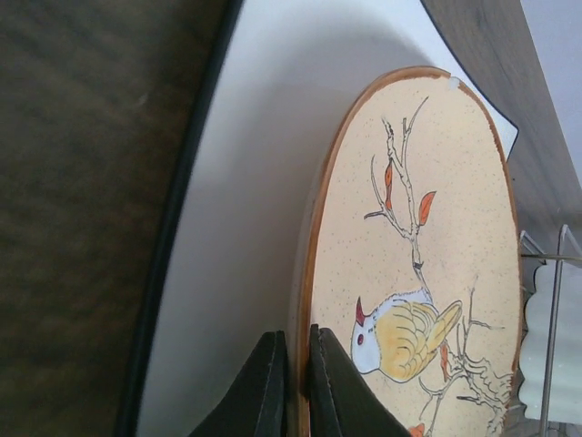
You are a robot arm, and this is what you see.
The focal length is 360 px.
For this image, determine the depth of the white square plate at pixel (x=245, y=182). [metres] 0.090 metres
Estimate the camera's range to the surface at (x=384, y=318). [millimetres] 136 millimetres
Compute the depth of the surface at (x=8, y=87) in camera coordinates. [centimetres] 7.1 centimetres
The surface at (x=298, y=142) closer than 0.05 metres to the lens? no
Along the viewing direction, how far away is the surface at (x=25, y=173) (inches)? 2.9 inches
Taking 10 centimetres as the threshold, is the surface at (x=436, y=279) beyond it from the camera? yes
